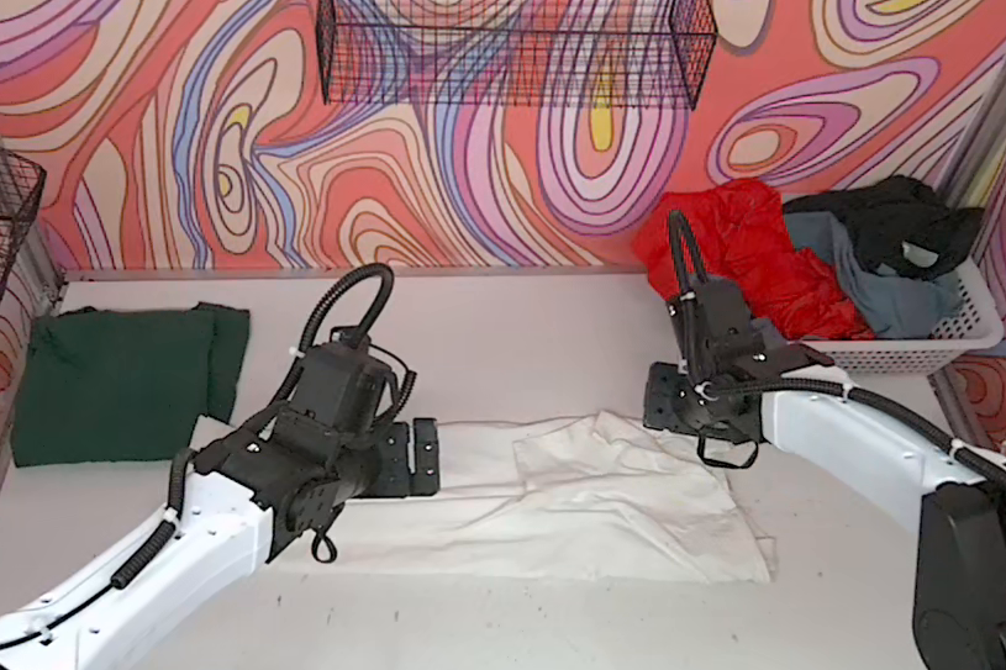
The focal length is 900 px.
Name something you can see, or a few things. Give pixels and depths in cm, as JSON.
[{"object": "grey t-shirt", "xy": [890, 304], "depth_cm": 107.6}, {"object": "folded green t-shirt", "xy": [82, 395], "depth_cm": 108.7}, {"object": "black t-shirt", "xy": [904, 228], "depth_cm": 113.5}]
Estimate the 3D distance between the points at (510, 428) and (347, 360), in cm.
44.2
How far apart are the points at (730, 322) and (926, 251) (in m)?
0.526
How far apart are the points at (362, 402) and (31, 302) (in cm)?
78.9
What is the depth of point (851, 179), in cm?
119.4
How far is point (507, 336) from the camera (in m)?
1.284
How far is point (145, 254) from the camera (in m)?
1.263
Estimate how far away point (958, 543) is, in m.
0.502
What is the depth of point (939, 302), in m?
1.115
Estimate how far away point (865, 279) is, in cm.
108.9
